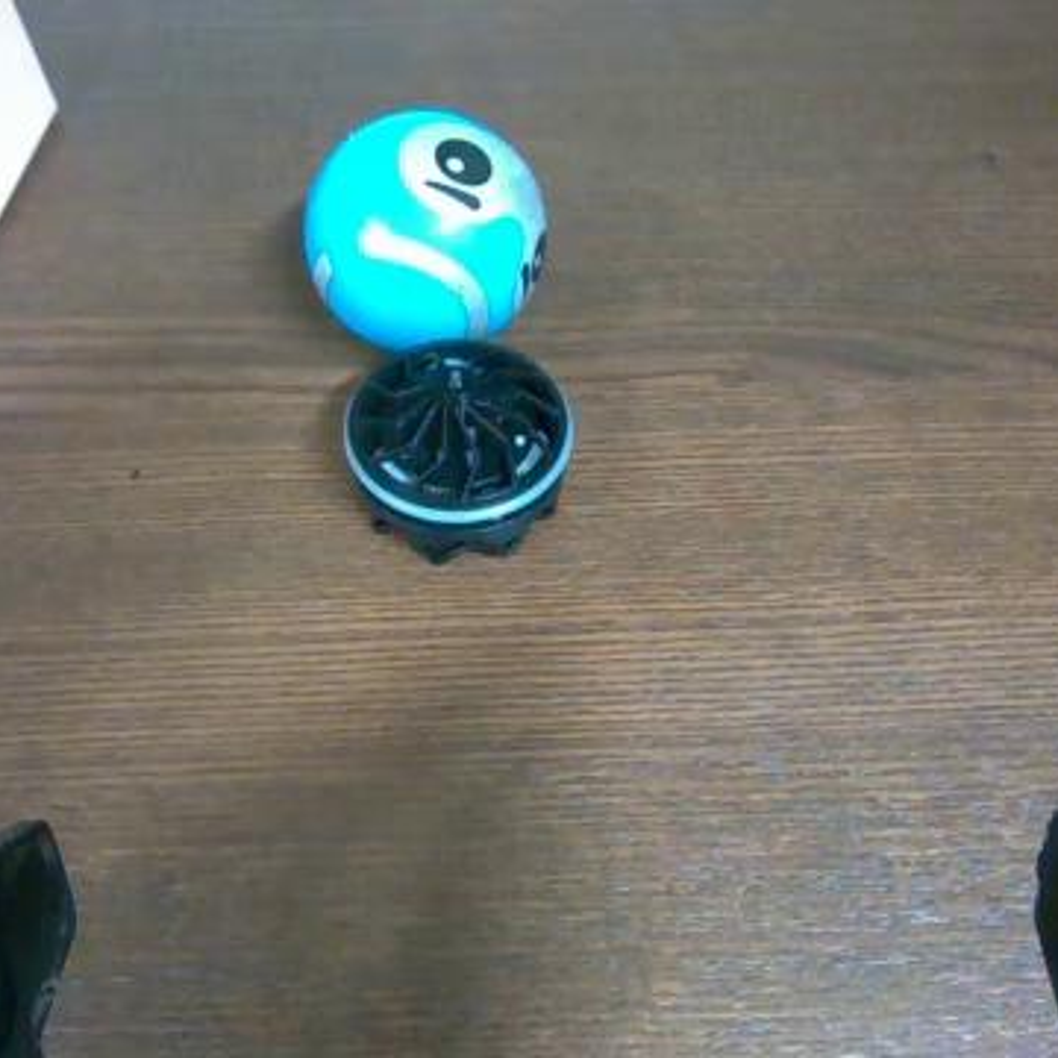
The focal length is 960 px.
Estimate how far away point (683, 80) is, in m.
0.335
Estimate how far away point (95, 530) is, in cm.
23.1
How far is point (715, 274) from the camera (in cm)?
28.2
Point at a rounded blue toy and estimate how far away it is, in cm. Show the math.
Position in the image: (427, 218)
Edge pixels: (307, 246), (542, 209)
Span in pixels = √((542 - 307)² + (246 - 209)²) = 238 px
Physical span ≈ 5.7 cm
Distance = focal length × physical span / span in pixels = 960 × 5.7 / 238 = 23.0 cm
